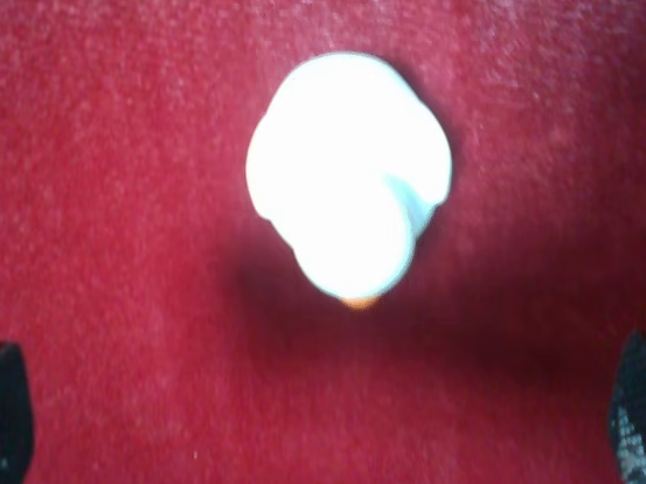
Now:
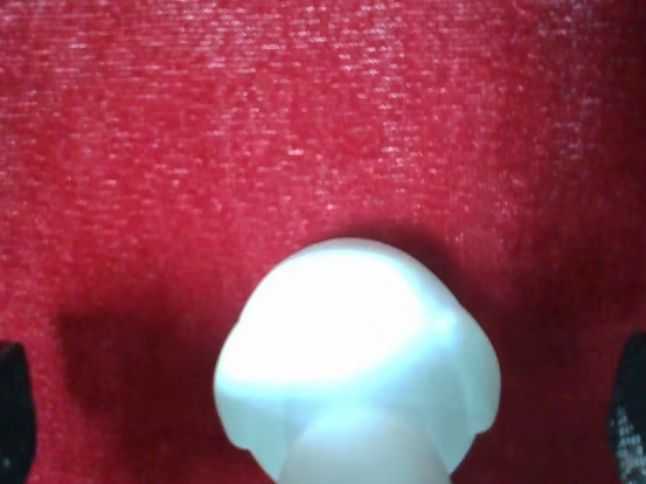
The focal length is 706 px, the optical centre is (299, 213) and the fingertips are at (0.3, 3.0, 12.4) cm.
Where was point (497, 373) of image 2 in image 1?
[450, 157]
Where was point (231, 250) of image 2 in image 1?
[258, 78]
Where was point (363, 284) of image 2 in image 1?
[355, 79]
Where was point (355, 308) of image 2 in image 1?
[349, 95]
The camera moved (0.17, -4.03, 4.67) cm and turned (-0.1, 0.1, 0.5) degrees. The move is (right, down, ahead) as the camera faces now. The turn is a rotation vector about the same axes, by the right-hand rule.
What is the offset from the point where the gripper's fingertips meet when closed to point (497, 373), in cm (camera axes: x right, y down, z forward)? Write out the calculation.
In image 1: (450, 157)
Lens distortion: small
Corrected for the turn = (450, 157) rotated by (0.1, -0.1, -0.5) degrees = (448, 154)
Parallax in y = 154 − 373 = -219 px
Pixels from centre = 154 − 213 = -59 px
Depth = (focal length × move down − pixels from centre × move ahead) / parallax = (706 × (-4.03) − (-59) × 4.67) / (-219) = (-2845.18 − (-275.53)) / (-219) = -2569.65 / (-219) = 11.7 cm
Right of the camera = (x − centre x) × depth / focal length = (497 − 299) × 11.7 / 706 = 3.3 cm
Down from the camera = (y − centre y) × depth / focal length = (373 − 213) × 11.7 / 706 = 2.7 cm
From the fingertips = (right, down, depth) − fingertips = (3.3, 2.7, 11.7) − (0.3, 3.0, 12.4) = (3.0, -0.3, -0.7) cm
Between the fingers? maybe
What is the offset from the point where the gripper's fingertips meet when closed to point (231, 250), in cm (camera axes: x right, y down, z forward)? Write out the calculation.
In image 1: (258, 78)
Lens distortion: small
Corrected for the turn = (258, 78) rotated by (0.1, -0.1, -0.5) degrees = (256, 77)
Parallax in y = 77 − 250 = -173 px
Pixels from centre = 77 − 213 = -136 px
Depth = (focal length × move down − pixels from centre × move ahead) / parallax = (706 × (-4.03) − (-136) × 4.67) / (-173) = (-2845.18 − (-635.12)) / (-173) = -2210.06 / (-173) = 12.8 cm
Right of the camera = (x − centre x) × depth / focal length = (231 − 299) × 12.8 / 706 = -1.2 cm
Down from the camera = (y − centre y) × depth / focal length = (250 − 213) × 12.8 / 706 = 0.7 cm
From the fingertips = (right, down, depth) − fingertips = (-1.2, 0.7, 12.8) − (0.3, 3.0, 12.4) = (-1.5, -2.3, 0.4) cm
Between the fingers? no
